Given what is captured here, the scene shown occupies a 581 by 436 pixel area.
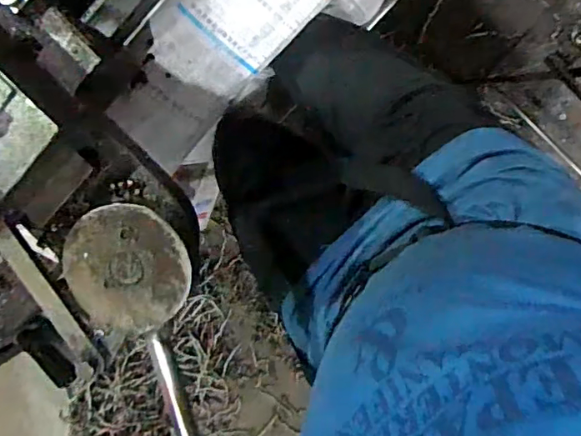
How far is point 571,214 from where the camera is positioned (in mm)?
471

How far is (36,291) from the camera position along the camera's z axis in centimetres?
42.2

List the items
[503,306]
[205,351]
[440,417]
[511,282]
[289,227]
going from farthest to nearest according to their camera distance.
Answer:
[205,351], [289,227], [511,282], [503,306], [440,417]

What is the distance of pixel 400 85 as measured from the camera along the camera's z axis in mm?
531

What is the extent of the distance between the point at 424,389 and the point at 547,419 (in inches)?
3.02

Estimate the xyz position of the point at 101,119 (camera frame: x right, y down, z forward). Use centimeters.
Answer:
(-14.9, -8.0, 42.3)

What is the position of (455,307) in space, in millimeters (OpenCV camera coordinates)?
(105, 55, 313)

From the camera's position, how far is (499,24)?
1.11 metres

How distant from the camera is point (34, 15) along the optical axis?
40.8 cm

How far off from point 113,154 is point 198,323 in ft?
3.33

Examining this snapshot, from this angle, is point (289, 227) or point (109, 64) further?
point (289, 227)

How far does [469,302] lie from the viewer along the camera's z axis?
1.020ft

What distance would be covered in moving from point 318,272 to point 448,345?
0.28 metres

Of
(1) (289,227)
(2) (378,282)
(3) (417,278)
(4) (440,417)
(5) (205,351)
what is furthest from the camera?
(5) (205,351)

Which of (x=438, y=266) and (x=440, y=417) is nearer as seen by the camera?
(x=440, y=417)

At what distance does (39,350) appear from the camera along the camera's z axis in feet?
2.35

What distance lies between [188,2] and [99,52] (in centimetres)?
11.9

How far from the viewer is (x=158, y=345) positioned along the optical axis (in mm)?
429

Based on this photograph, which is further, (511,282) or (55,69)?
(55,69)

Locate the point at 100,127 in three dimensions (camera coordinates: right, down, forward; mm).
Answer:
(-149, -74, 422)

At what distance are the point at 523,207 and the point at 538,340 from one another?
0.25 metres

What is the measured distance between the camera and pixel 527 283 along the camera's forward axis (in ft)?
1.05

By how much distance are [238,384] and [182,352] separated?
0.568ft
